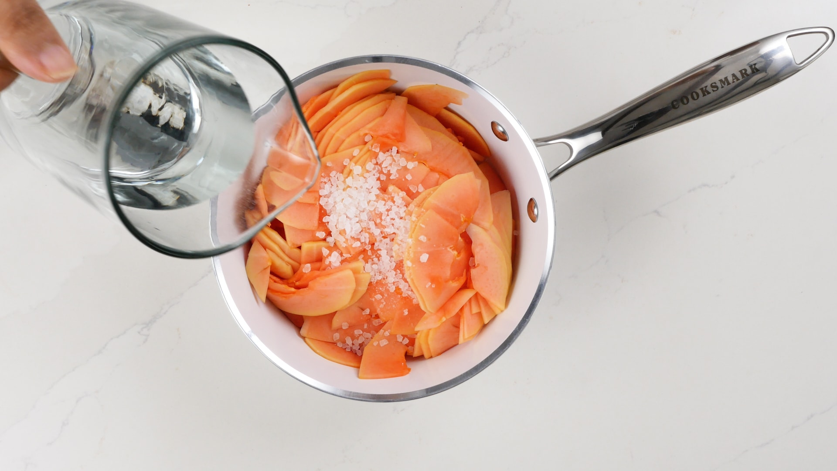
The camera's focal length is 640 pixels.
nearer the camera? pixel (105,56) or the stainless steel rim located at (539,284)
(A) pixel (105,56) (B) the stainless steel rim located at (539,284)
(A)
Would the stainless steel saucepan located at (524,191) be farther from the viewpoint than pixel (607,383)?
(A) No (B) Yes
(A)
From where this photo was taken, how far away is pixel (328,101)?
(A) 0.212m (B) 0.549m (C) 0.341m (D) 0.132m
(C)
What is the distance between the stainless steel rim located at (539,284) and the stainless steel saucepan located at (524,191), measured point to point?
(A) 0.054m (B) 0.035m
(A)
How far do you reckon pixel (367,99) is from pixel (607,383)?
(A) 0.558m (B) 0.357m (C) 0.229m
(C)
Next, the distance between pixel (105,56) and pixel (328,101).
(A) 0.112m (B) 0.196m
(A)
